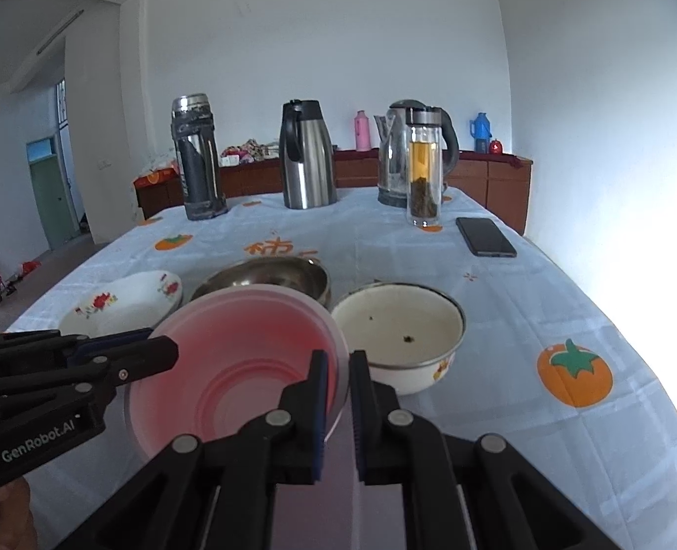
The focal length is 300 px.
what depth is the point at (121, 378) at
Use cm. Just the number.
10.4
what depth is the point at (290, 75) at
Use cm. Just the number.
227.4
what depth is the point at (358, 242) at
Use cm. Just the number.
48.2
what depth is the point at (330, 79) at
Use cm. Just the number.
226.7
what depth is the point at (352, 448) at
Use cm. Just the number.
17.6
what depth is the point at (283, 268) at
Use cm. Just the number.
29.6
